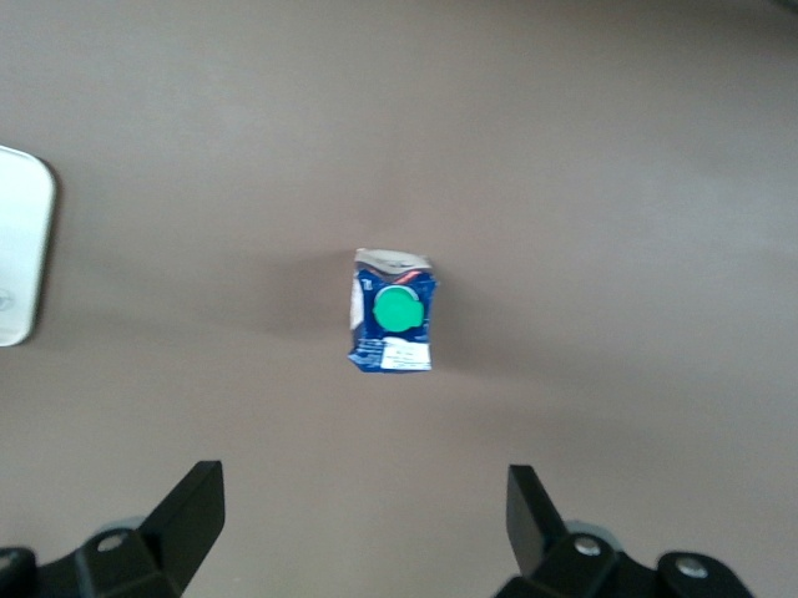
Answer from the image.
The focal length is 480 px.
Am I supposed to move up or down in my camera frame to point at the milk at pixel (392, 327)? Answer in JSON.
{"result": "up"}

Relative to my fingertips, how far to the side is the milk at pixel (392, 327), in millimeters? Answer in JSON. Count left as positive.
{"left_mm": -5}

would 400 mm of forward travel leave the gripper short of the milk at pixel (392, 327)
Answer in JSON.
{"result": false}

